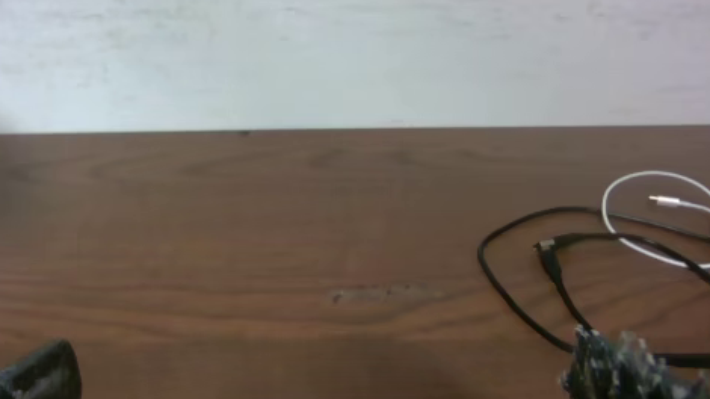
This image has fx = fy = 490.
Does pixel (626, 74) or pixel (524, 277) sit farther from the camera? -> Pixel (626, 74).
Check whether the distance from the camera to pixel (192, 179) is below 100 cm. (Y/N) -> Y.
Give the depth of pixel (293, 185) relative to the camera. -> About 49.5 cm.
Which is farther away in this picture, pixel (373, 219) or pixel (327, 153)? -> Pixel (327, 153).
